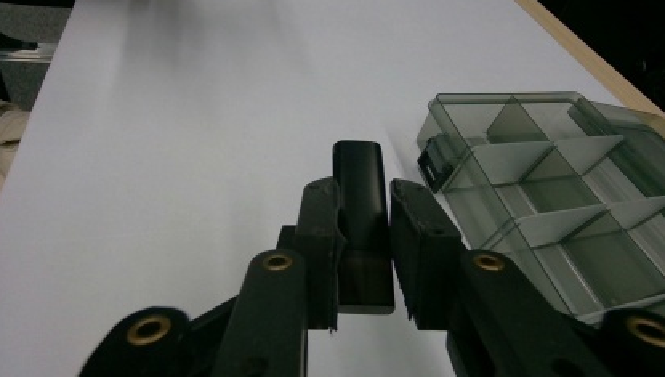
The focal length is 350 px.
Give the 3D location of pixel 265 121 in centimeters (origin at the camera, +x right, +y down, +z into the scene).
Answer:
(-4.7, -4.7, 24.2)

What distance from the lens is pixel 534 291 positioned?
62mm

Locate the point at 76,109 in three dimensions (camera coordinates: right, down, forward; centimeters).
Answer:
(-16.1, -4.9, 21.8)

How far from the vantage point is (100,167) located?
196 millimetres

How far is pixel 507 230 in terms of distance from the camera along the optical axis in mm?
173

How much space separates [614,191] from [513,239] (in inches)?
5.46

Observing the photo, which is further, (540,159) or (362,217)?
(540,159)

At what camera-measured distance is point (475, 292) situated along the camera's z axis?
0.06 metres

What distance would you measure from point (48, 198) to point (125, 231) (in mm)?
45

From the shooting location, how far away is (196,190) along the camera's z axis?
19.8 cm

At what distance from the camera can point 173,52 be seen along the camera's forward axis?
270 millimetres

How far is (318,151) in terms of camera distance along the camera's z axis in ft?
0.76

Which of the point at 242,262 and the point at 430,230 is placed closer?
the point at 430,230

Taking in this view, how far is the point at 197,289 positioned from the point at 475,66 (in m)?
0.32

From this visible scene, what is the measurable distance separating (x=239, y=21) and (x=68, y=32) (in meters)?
0.13

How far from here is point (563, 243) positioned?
8.43 inches

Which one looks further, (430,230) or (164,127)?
(164,127)

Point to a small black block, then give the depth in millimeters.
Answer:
(361, 194), 95 millimeters
